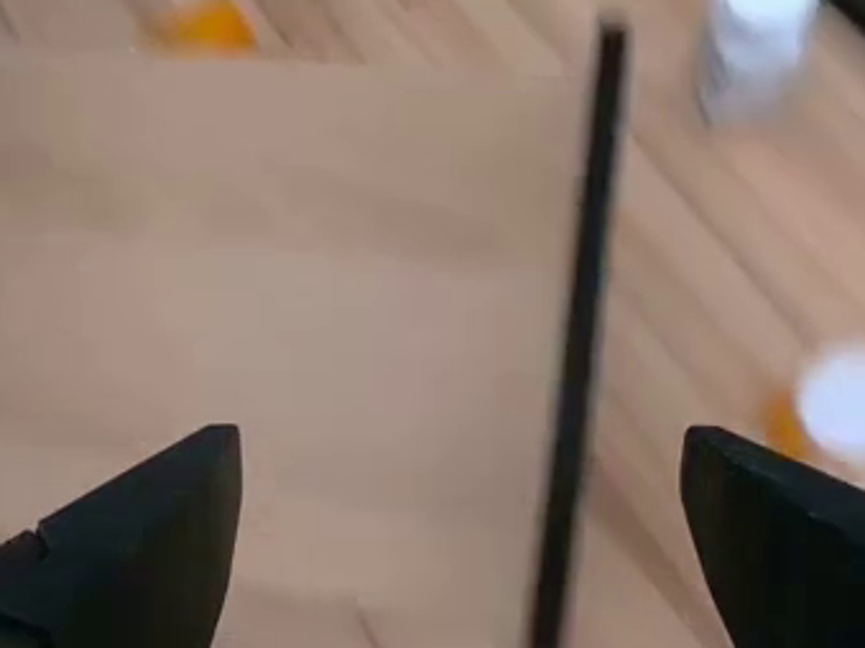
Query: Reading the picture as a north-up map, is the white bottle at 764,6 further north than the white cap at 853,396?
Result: Yes.
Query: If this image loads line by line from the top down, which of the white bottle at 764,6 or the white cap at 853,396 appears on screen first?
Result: The white bottle.
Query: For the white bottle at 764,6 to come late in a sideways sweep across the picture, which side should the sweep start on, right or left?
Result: Left.
